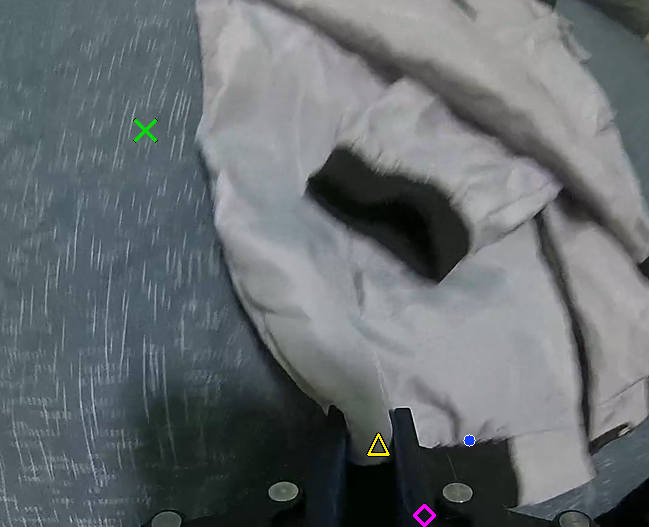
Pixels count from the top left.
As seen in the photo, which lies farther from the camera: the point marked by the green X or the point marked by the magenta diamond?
Looks like the point marked by the green X.
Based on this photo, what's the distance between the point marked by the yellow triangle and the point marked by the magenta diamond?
Just about 31 mm.
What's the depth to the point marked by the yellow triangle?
Roughly 92 mm.
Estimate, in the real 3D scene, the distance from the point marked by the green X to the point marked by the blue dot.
Roughly 187 mm.
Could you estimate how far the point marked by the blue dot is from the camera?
Close to 136 mm.
